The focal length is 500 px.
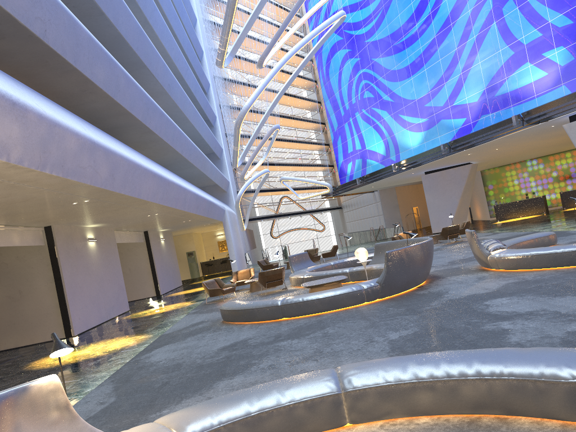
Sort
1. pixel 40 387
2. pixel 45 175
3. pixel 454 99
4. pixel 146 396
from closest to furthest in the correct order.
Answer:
1. pixel 40 387
2. pixel 146 396
3. pixel 45 175
4. pixel 454 99

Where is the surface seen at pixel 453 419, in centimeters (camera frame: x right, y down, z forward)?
(132, 149, 398)

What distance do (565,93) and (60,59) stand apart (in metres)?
18.4

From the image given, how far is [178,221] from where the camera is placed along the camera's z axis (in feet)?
79.8

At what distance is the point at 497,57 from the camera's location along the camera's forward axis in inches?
897

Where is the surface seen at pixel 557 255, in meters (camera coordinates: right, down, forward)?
(5.31, 0.44, 9.84)

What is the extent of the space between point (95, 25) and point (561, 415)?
52.7 feet

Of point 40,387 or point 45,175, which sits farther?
point 45,175

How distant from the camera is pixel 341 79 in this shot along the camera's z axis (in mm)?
37587

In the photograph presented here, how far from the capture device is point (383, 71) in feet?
105

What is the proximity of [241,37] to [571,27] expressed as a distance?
41.6 ft

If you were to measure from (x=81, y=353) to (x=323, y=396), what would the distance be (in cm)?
898

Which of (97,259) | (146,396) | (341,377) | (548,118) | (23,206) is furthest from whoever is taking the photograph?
(548,118)

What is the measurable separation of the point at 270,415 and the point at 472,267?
9.94 meters

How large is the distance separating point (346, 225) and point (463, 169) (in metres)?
28.7

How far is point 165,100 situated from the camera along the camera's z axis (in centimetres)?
2370

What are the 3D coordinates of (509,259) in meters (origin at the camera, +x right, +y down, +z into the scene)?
(4.75, 0.57, 10.70)

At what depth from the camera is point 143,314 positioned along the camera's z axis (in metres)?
17.6

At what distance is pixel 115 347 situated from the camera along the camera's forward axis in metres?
11.3

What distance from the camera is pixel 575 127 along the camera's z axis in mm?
19669

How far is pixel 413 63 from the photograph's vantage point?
2877cm

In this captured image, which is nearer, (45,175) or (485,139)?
(45,175)

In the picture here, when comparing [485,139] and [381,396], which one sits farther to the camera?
[485,139]
